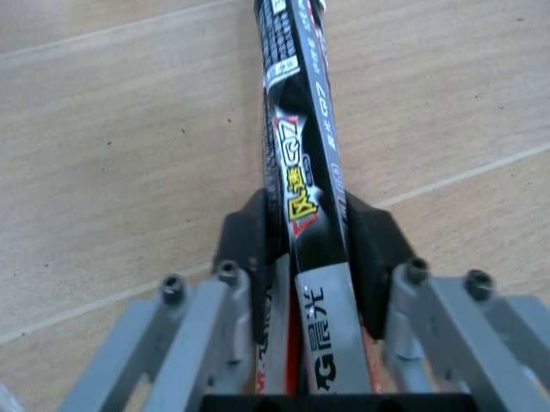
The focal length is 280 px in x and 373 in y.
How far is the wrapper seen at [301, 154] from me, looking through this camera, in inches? 4.6in
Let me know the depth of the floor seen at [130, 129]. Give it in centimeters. 15.7cm
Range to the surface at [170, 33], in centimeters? 18.2cm
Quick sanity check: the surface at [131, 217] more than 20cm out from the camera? no
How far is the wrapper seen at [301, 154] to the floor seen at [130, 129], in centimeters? 10.4cm
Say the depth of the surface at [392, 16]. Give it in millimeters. 180mm
